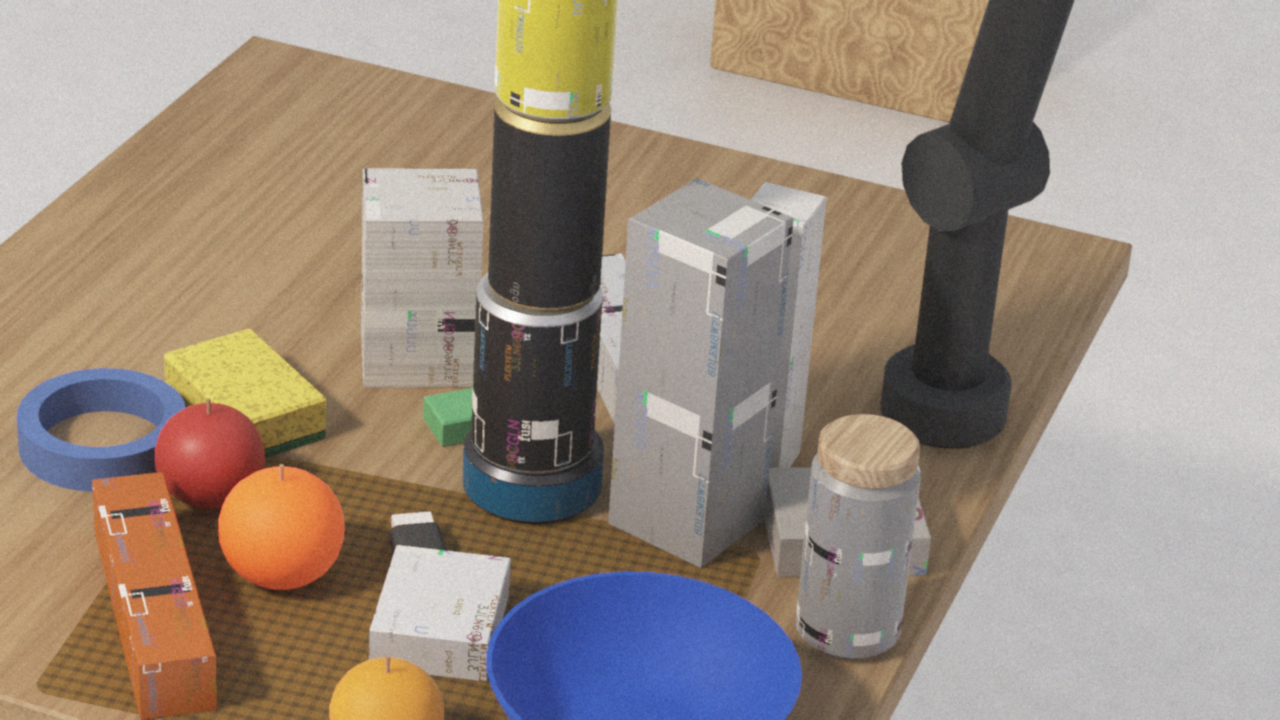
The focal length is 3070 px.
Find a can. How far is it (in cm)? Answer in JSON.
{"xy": [534, 383], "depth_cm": 178.6}
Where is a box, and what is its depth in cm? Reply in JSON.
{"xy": [420, 276], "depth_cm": 192.0}
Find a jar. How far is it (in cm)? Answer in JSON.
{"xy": [858, 536], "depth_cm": 169.5}
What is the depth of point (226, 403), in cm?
187.8
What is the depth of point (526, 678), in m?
1.68
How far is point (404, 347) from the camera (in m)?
1.95
